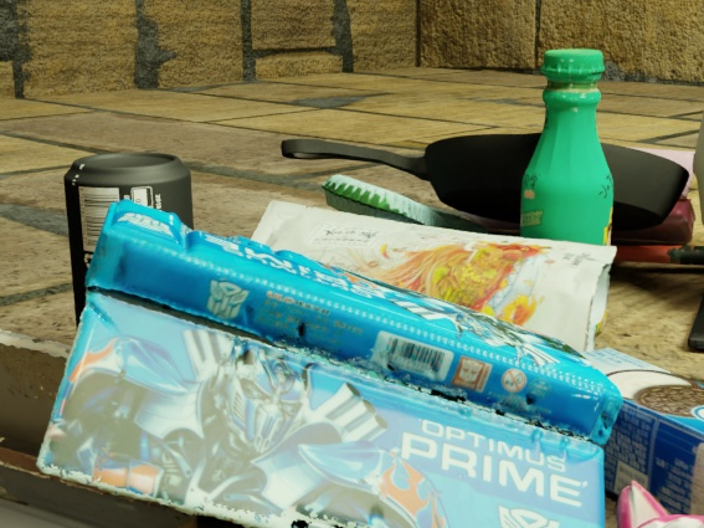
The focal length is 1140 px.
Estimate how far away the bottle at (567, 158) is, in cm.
84.5
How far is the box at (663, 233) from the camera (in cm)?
115.3
